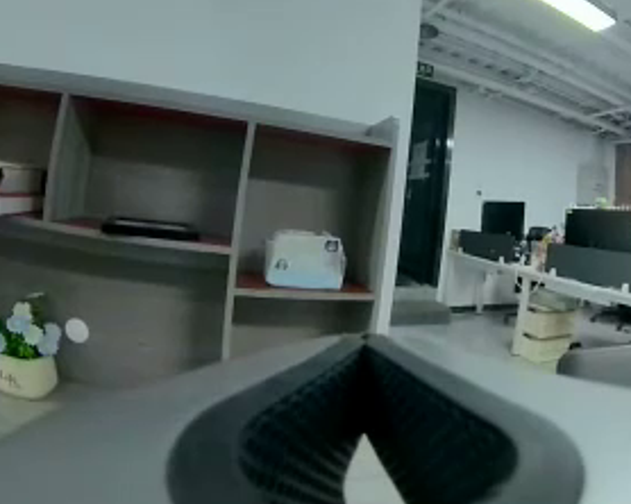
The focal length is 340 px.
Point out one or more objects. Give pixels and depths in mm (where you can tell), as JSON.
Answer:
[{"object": "white box", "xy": [309, 259], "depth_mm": 598}, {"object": "flower pot", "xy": [21, 355]}]

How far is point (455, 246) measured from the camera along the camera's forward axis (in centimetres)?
356.3

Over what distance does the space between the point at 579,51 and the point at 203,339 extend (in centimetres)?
383.1

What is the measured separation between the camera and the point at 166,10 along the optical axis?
531 millimetres

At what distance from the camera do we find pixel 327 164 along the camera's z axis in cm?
65.6

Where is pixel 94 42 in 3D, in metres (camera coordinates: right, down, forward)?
(-0.433, -0.368, 0.513)

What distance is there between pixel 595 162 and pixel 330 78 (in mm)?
5305

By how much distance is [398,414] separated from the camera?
0.330 feet

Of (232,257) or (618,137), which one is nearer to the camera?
(232,257)

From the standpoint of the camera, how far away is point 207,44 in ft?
1.845

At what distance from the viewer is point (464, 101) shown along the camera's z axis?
11.215 ft

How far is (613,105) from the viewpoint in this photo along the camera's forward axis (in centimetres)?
320.6

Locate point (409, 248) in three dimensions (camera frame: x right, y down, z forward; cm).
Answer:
(104.5, -1.8, 374.6)

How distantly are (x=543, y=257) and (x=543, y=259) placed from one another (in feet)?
0.067

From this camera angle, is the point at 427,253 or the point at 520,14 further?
the point at 427,253

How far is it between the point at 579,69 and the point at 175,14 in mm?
3853

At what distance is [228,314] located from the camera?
54.9 centimetres

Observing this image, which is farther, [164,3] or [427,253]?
[427,253]
